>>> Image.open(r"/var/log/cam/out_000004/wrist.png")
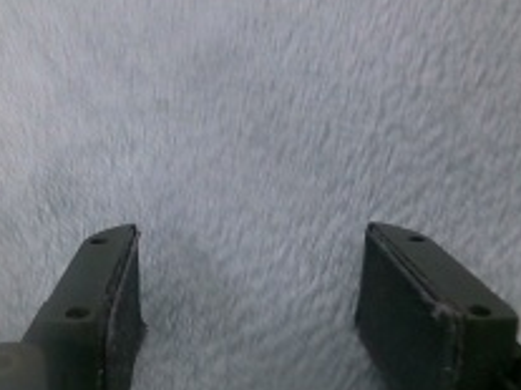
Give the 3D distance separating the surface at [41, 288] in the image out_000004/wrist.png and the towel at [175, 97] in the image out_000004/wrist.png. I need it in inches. 2.7
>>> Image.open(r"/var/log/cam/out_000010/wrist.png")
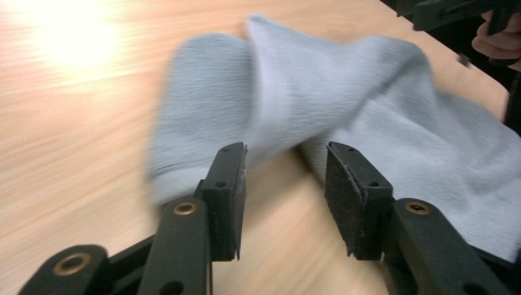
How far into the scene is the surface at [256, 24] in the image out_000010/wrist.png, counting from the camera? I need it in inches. 10.9
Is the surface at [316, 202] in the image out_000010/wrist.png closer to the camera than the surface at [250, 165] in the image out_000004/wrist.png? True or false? false
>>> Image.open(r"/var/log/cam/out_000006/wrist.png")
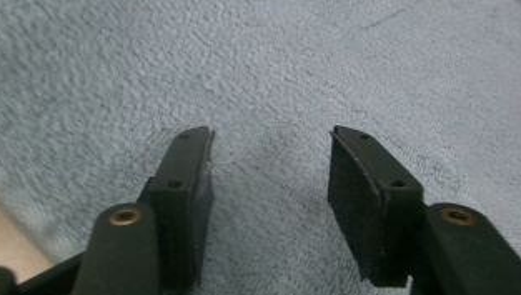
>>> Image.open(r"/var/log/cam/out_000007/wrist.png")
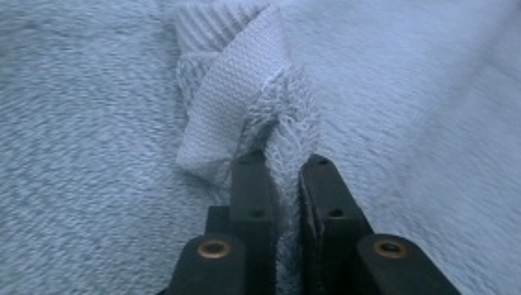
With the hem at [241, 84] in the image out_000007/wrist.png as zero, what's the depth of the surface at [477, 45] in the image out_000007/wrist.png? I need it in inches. 4.3
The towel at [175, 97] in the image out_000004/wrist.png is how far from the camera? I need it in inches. 6.6
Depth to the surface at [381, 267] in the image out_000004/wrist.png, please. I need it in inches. 3.7
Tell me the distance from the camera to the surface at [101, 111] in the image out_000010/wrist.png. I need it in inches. 6.6
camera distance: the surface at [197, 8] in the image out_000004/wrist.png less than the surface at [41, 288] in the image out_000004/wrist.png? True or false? false
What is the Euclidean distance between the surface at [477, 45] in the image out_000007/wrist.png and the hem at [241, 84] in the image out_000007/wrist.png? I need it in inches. 6.5
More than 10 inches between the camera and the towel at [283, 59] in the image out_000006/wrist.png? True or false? false
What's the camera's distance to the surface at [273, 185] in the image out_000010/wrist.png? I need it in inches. 7.2
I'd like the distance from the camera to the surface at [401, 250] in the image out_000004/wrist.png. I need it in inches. 3.7
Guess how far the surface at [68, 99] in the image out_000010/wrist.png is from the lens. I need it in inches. 6.5
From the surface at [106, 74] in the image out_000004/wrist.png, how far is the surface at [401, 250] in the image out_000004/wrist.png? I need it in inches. 4.7
